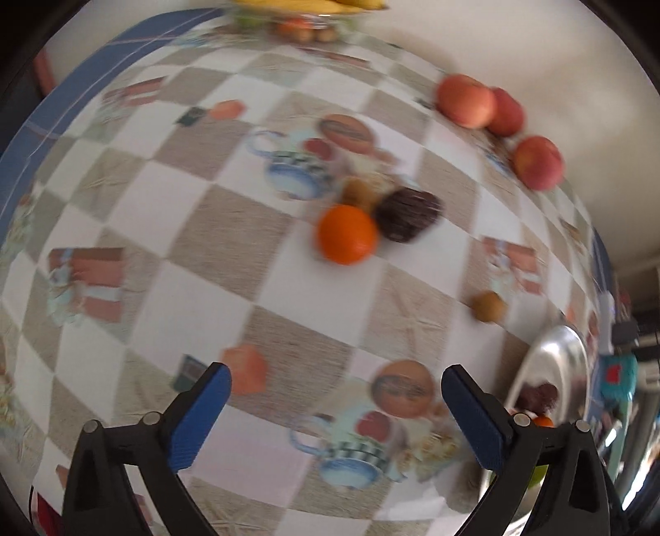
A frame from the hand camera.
Looking at the picture, what's the actual width of the loose orange in centimeters?
3.6
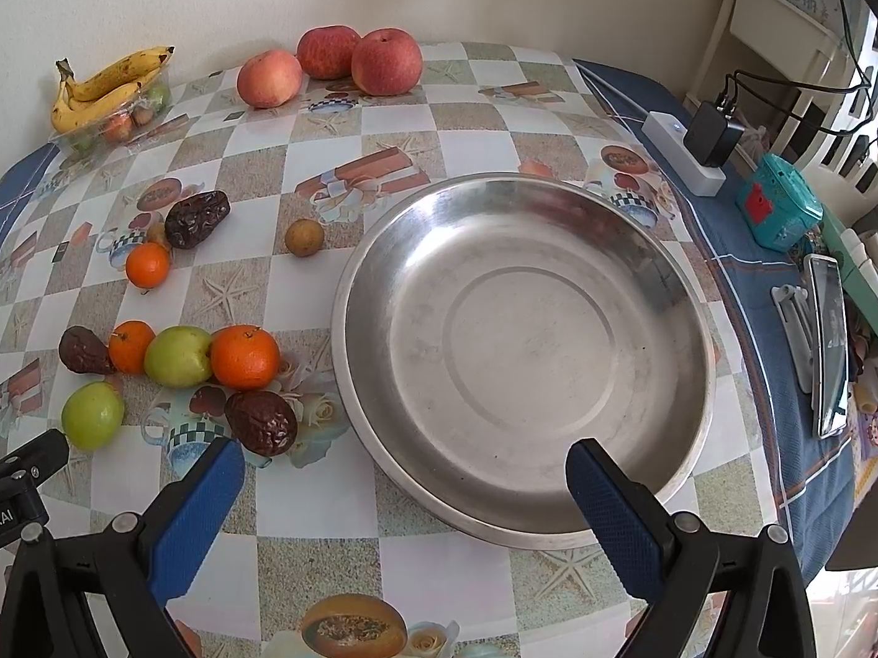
Looking at the picture, what's the actual width of the small brown fruit in centimeters?
2.7
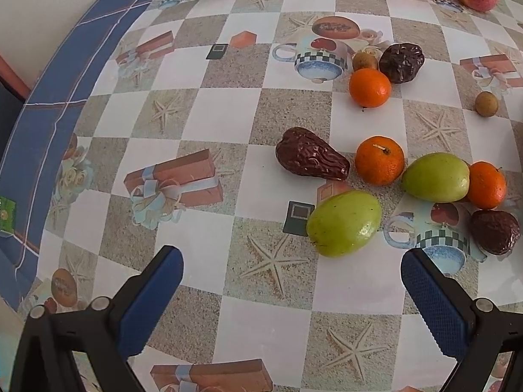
Looking at the picture, what's the actual width of the wrinkled dark date at column 312, row 159 in centimeters?
2.9
